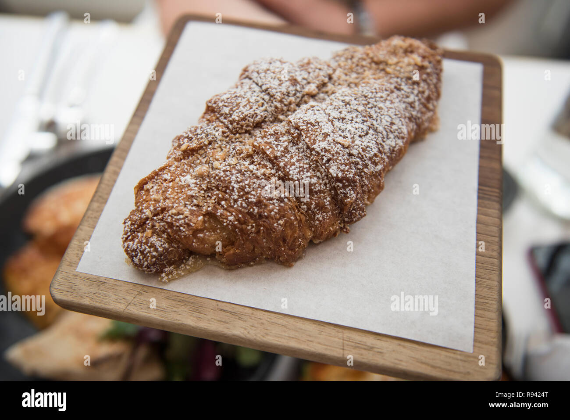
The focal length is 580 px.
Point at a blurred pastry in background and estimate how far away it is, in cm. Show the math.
Pixel: (83, 353)
Endpoints: (11, 346), (160, 360)
Apparent span = sqrt((160 - 11)**2 + (360 - 346)**2) = 150 px
Real span ~ 10.0 cm
Distance = focal length * real span / apparent span = 580 * 10.0 / 150 = 38.7 cm
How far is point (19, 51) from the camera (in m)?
0.54
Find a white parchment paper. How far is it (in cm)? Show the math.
Pixel: (328, 267)
Endpoints: (140, 131), (473, 267)
Apparent span = sqrt((473 - 140)**2 + (267 - 131)**2) = 360 px
Real span ~ 17.3 cm
Distance = focal length * real span / apparent span = 580 * 17.3 / 360 = 27.9 cm
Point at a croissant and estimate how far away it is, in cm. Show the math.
Pixel: (284, 157)
Endpoints: (129, 256), (441, 59)
Apparent span = sqrt((441 - 129)**2 + (256 - 59)**2) = 369 px
Real span ~ 16.9 cm
Distance = focal length * real span / apparent span = 580 * 16.9 / 369 = 26.6 cm
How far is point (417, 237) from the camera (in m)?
0.28
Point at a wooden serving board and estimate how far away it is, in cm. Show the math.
Pixel: (286, 324)
Endpoints: (61, 266), (499, 276)
Apparent span = sqrt((499 - 61)**2 + (276 - 266)**2) = 438 px
Real span ~ 19.3 cm
Distance = focal length * real span / apparent span = 580 * 19.3 / 438 = 25.6 cm
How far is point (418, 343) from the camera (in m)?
0.25
